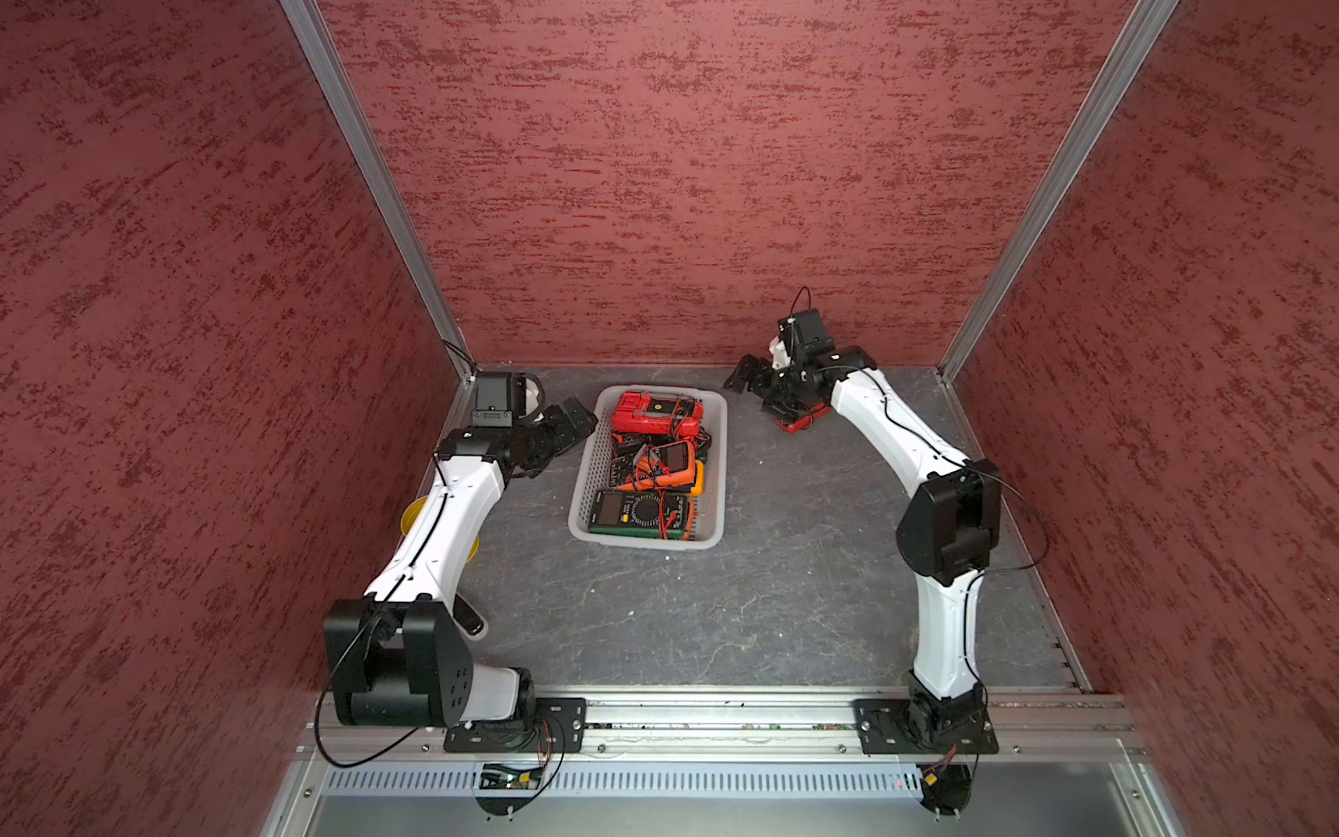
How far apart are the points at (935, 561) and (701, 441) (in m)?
0.532
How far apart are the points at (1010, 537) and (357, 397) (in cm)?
123.2
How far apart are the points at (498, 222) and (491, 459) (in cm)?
60.6
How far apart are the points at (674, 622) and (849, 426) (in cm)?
57.2
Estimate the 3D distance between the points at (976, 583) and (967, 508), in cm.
8.7
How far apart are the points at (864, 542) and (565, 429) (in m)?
0.597
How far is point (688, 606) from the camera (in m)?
0.871
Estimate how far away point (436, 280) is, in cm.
107.4
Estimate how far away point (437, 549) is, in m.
0.467
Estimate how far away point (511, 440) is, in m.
0.601
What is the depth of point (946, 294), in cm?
110.7
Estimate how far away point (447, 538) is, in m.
0.478
